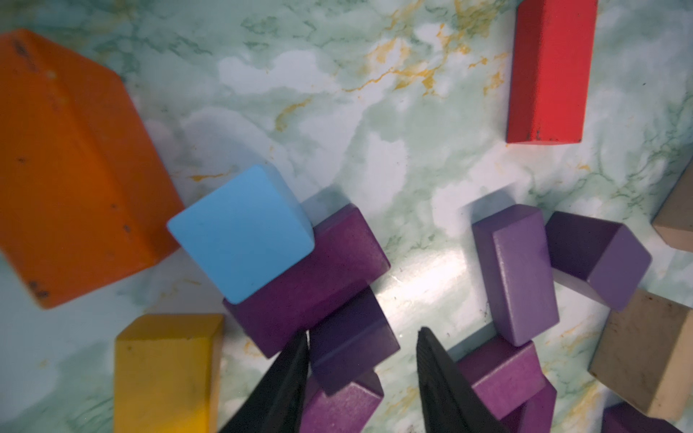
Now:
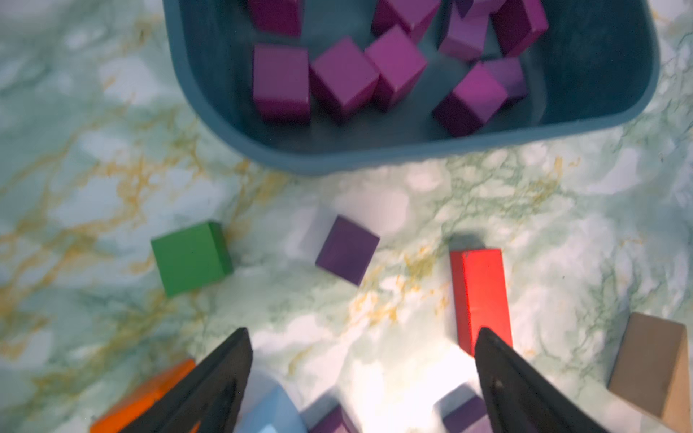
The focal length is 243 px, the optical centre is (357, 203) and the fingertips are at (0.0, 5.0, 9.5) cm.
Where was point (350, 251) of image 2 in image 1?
out of view
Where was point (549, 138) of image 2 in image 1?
out of view
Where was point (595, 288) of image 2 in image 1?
[674, 108]
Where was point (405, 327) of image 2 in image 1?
[443, 101]
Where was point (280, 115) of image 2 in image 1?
out of view
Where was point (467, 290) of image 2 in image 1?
[538, 65]
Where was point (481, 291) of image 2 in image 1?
[555, 71]
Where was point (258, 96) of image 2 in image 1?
out of view
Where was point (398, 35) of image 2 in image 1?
out of view
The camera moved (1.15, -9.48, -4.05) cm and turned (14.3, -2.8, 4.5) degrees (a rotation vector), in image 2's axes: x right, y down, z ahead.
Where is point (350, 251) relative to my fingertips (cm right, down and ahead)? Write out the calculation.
In image 1: out of view, so can't triangulate
Depth by eye ≈ 14.3 cm
Right of the camera = (x − centre x) × depth ÷ focal length = (350 − 357) × 14.3 ÷ 243 = -0.4 cm
Down from the camera = (y − centre y) × depth ÷ focal length = (251 − 203) × 14.3 ÷ 243 = 2.8 cm
From the fingertips = (right, down, depth) − fingertips = (-0.4, 2.8, 14.3) − (0.0, 5.0, 9.5) = (-0.4, -2.2, 4.8) cm
Between the fingers? no
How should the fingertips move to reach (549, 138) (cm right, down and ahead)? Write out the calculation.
In image 1: out of view, so can't triangulate
Depth by eye ≈ 11.6 cm
Right of the camera ≈ 9.1 cm
Down from the camera ≈ -2.9 cm
From the fingertips = (right, down, depth) − fingertips = (9.1, -2.9, 11.6) − (0.0, 5.0, 9.5) = (9.1, -7.9, 2.1) cm
Between the fingers? no
